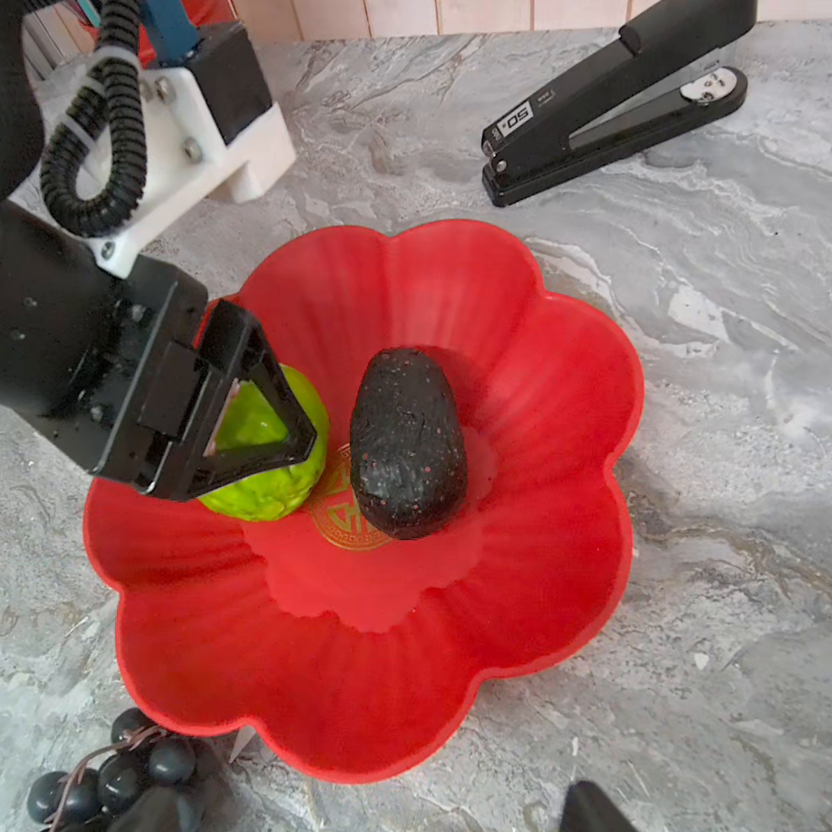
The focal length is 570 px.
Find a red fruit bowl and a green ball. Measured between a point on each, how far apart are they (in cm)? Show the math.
Red fruit bowl: at (315, 632), depth ≈ 26.4 cm
Green ball: at (264, 494), depth ≈ 26.2 cm
Gap in the image plane ≈ 6.4 cm
Depth gap = 26.4 − 26.2 = 0.2 cm
Straight-line distance = √(gap in the image plane² + depth gap²) = √(6.4² + 0.2²) = 6.4 cm
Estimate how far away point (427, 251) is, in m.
0.29
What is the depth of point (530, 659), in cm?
19.3
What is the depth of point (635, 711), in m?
0.22
